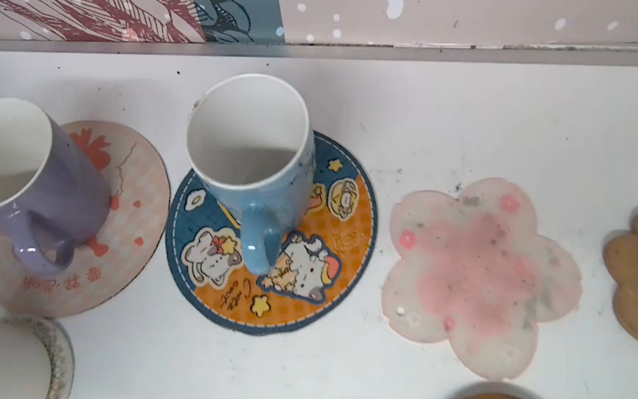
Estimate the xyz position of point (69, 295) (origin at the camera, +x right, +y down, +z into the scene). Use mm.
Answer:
(-206, 75, 355)

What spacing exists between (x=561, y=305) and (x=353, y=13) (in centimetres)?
32.0

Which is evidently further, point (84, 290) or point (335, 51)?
point (335, 51)

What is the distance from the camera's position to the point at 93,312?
349 mm

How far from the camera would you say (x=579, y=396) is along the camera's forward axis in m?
0.289

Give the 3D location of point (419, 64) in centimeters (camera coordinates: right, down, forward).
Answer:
(9.8, -11.9, 43.4)

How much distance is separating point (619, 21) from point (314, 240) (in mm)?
357

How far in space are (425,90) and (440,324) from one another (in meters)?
0.210

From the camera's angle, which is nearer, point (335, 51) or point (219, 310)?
point (219, 310)

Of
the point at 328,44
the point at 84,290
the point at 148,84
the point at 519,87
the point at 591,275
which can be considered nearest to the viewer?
the point at 591,275

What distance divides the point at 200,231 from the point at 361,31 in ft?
0.833

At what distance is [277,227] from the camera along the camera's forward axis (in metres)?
0.304

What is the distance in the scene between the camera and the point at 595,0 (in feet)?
1.357

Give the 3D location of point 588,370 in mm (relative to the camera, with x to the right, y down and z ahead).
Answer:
(199, 118, 296)

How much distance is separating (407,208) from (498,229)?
76 millimetres

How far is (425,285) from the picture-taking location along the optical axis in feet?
1.093

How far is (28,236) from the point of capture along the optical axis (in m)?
0.301

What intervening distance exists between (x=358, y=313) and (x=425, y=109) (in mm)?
192

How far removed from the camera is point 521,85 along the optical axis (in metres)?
0.413

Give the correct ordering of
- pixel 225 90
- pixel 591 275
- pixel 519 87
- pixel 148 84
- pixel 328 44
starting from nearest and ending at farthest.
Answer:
pixel 225 90 < pixel 591 275 < pixel 519 87 < pixel 148 84 < pixel 328 44

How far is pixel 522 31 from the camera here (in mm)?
446

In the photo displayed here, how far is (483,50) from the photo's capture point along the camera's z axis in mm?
456

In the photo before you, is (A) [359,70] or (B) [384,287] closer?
(B) [384,287]
